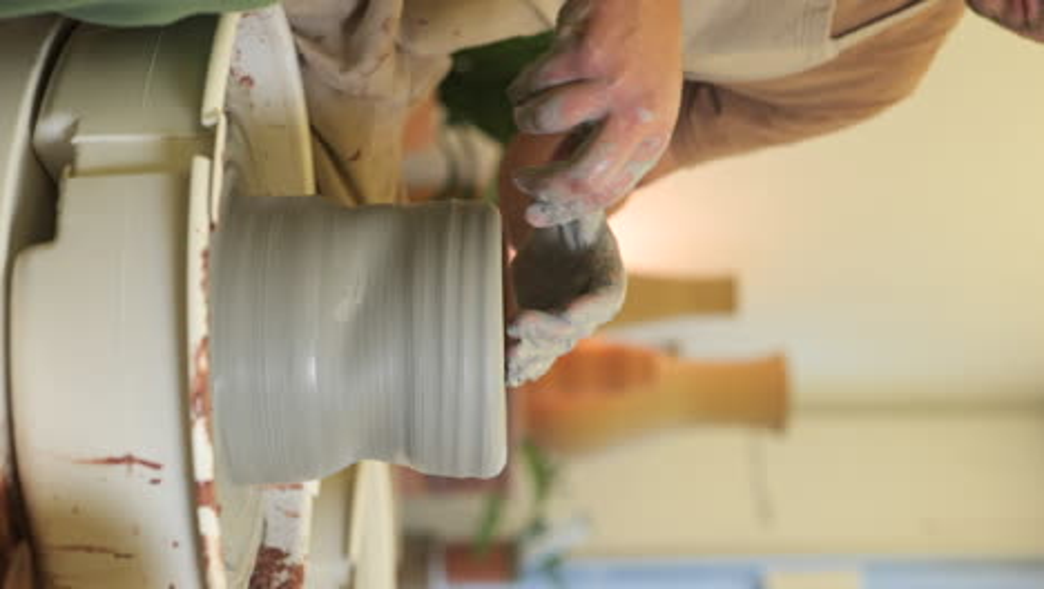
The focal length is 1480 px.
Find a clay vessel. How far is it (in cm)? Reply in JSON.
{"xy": [358, 338], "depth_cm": 85.9}
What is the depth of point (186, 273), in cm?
76.8
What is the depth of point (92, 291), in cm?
77.5
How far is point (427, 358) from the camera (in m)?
0.865
